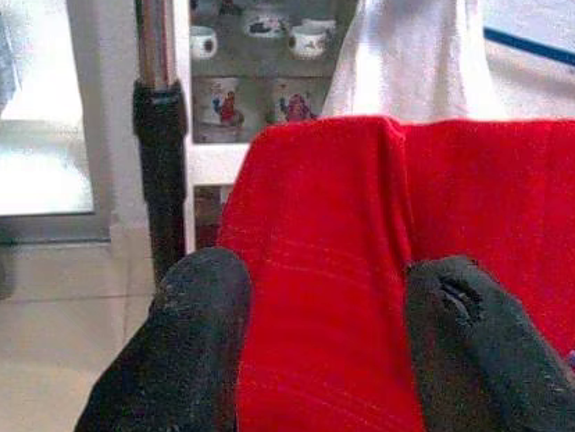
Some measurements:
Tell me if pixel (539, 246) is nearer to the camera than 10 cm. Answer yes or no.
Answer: No.
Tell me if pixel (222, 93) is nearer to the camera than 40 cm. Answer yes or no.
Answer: No.
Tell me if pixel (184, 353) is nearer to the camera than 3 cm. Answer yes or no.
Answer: No.
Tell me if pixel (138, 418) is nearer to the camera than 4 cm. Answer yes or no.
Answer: No.
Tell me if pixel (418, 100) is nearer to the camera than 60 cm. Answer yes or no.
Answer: Yes.
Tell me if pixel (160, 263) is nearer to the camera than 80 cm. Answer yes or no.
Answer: Yes.
